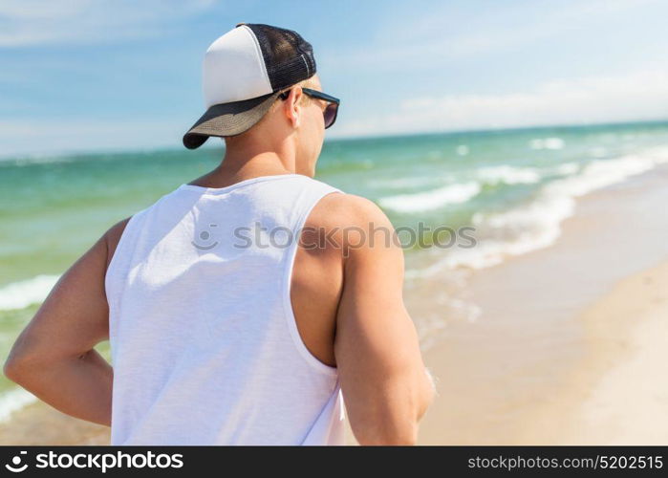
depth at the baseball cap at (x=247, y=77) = 160 cm.
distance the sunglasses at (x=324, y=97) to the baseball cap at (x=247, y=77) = 19 cm.
